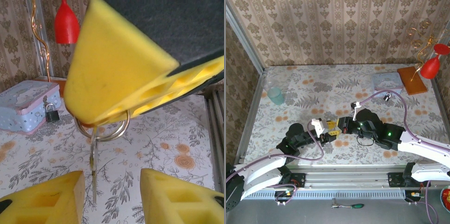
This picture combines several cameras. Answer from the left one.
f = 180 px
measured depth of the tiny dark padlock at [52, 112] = 495 millimetres
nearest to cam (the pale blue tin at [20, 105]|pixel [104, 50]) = Pixel [104, 50]
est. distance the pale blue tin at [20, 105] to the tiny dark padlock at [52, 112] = 85 millimetres
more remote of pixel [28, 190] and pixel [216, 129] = Pixel [216, 129]
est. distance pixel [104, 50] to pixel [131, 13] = 13 millimetres
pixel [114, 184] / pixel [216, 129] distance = 314 millimetres
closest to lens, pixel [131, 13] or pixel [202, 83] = Pixel [131, 13]
